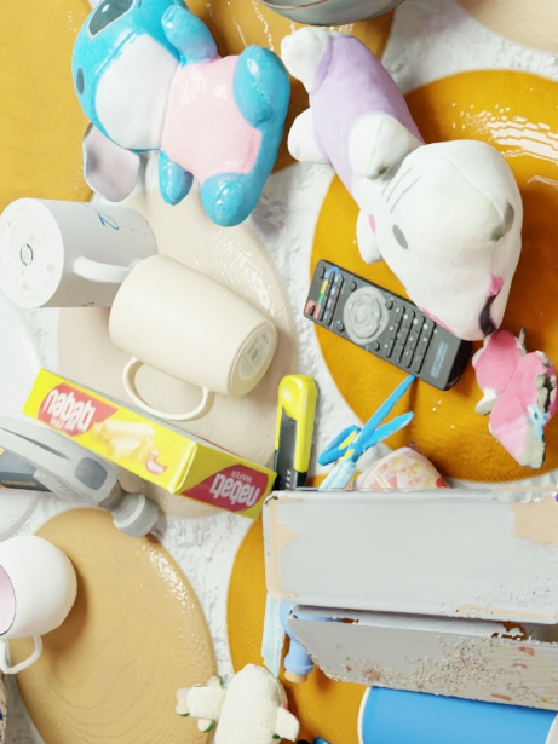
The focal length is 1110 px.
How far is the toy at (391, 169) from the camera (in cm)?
70.6
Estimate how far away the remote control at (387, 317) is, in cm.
77.1
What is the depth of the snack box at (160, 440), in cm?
84.8
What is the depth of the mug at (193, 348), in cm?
82.8
